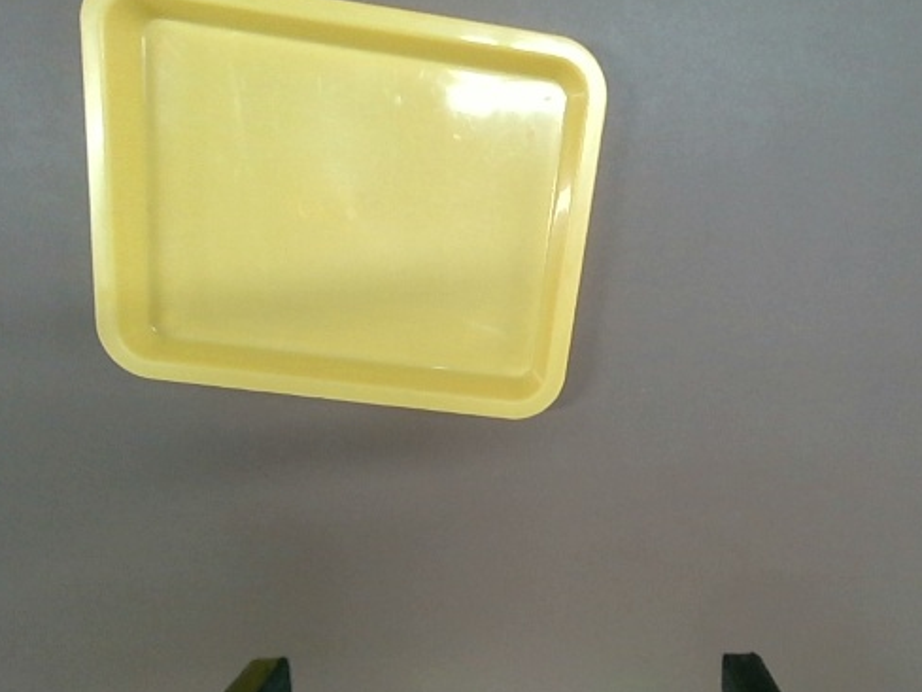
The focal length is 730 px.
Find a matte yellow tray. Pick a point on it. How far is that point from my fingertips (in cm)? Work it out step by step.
Where the fingertips would meet: pixel (508, 668), depth: about 16.4 cm
Matte yellow tray: pixel (344, 190), depth: about 51.9 cm
Forward = object depth - fingertip depth = 51.9 - 16.4 = 35.5 cm
Right of the fingertips: about -14.0 cm
Down from the fingertips: about -21.1 cm
Straight-line distance = sqrt(forward^2 + right^2 + down^2) = sqrt(35.5^2 + (-14.0)^2 + (-21.1)^2) = 43.6 cm
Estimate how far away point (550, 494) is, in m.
0.599
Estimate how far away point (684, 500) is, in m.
0.607
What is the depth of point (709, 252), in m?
0.545
